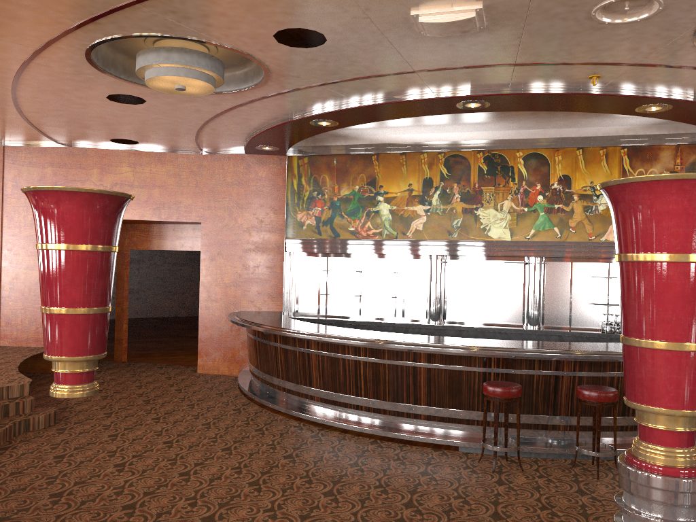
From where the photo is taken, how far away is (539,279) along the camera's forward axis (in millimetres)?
8629

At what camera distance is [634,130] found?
821 cm

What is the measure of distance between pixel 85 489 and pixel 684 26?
5.70 metres

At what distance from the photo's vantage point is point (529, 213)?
8.65 m

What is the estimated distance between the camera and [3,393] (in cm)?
647

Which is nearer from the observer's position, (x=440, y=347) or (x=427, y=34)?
(x=427, y=34)

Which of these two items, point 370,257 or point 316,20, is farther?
point 370,257

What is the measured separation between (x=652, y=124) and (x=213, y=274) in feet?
22.3

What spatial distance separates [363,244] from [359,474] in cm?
465

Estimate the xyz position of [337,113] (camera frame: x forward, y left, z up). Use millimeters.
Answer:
(6908, 121, 1790)

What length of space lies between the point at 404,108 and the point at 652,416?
17.9 feet

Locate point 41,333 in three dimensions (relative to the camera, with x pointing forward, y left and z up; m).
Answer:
(9.47, 4.81, -1.01)

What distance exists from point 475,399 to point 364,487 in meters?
1.67

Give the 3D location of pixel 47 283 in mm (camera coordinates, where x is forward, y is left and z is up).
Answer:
(2149, 1072, -49)

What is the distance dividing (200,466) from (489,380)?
2.83 meters

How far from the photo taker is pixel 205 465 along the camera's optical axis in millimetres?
5310

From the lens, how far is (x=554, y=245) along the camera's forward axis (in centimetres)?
851

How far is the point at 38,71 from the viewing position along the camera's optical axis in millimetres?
5859

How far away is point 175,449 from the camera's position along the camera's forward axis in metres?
5.74

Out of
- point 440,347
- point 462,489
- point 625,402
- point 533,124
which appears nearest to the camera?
point 625,402

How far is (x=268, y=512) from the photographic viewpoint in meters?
4.33

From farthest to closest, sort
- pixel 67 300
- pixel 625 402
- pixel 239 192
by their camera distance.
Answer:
pixel 239 192, pixel 67 300, pixel 625 402

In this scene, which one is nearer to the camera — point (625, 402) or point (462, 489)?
point (625, 402)
